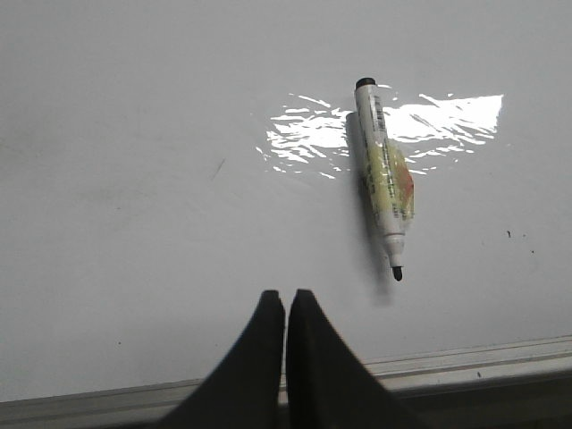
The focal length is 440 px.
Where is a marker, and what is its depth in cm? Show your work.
Location: (388, 179)
Edges: (363, 78), (404, 243)
Apparent size = √((404 - 363)² + (243 - 78)²) = 170 px
True size ≈ 11.0 cm
Distance = focal length · true size / apparent size = 440 · 11.0 / 170 = 28.5 cm
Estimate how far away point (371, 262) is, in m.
0.268
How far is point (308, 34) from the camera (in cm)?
32.6
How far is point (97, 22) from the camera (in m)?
0.320
